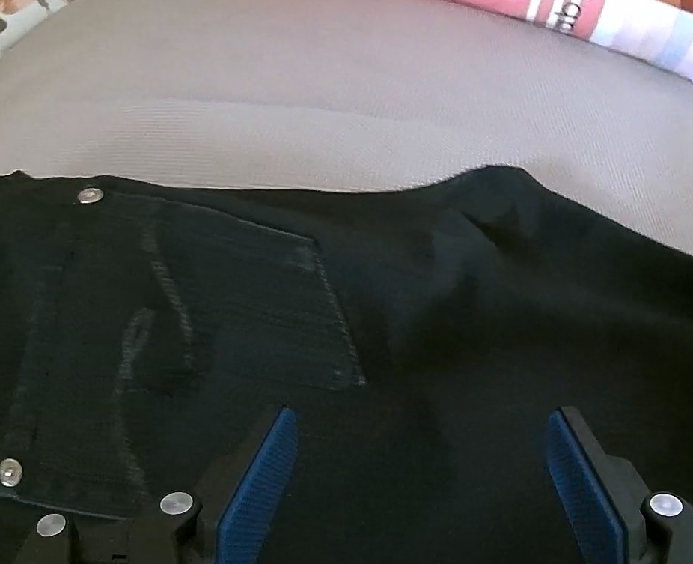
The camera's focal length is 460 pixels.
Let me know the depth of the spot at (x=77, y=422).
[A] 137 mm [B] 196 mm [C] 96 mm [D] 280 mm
A
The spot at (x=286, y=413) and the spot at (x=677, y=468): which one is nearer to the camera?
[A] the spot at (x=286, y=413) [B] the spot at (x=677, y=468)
A
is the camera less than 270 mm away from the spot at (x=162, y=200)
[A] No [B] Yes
B
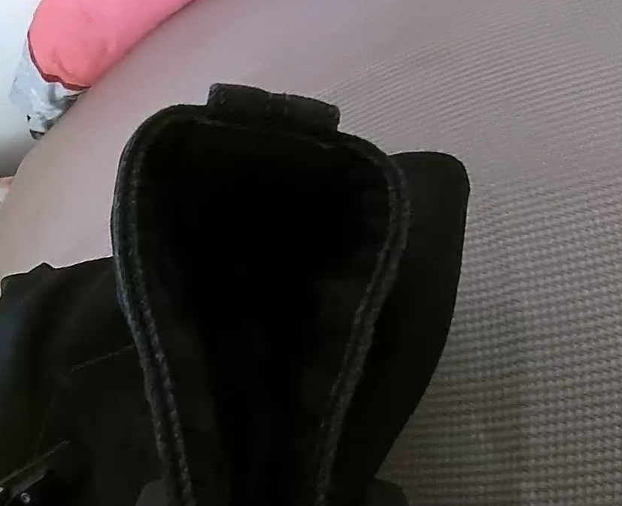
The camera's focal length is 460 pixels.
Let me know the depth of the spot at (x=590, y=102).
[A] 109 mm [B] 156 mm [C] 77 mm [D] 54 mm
B
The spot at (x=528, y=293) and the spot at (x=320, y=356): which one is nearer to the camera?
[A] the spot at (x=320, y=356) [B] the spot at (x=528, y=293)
A
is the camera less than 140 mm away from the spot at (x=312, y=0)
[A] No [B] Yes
A
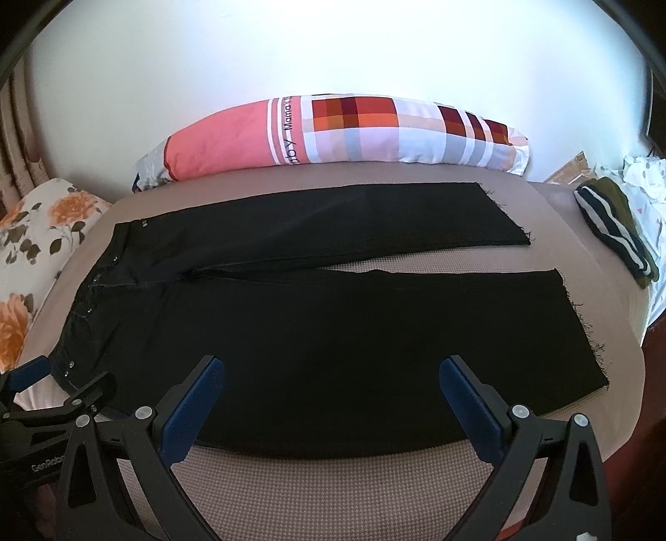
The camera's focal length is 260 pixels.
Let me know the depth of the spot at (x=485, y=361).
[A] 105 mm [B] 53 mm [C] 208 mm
C
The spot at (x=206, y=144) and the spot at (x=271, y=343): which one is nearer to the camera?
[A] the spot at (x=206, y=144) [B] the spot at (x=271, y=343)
B
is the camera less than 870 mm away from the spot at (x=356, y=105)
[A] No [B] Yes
B
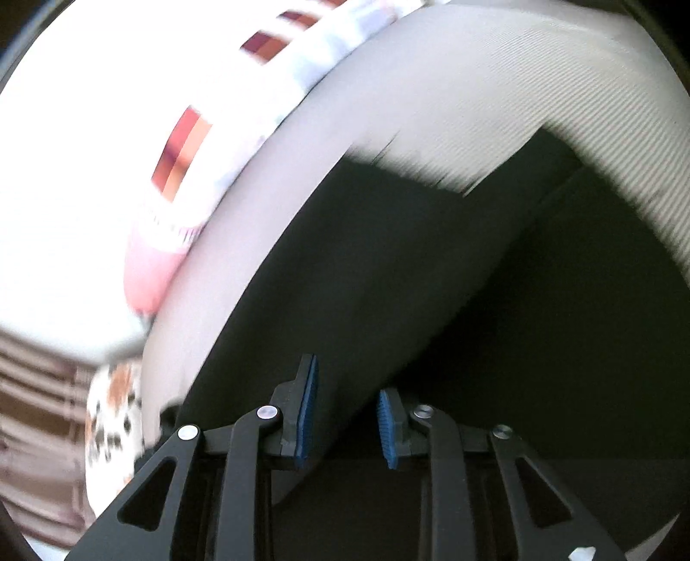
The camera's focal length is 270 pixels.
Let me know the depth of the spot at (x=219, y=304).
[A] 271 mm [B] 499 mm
A
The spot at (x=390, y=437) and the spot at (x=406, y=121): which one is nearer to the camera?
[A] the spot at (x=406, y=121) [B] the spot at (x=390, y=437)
B
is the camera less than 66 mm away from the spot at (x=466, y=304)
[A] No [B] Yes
A
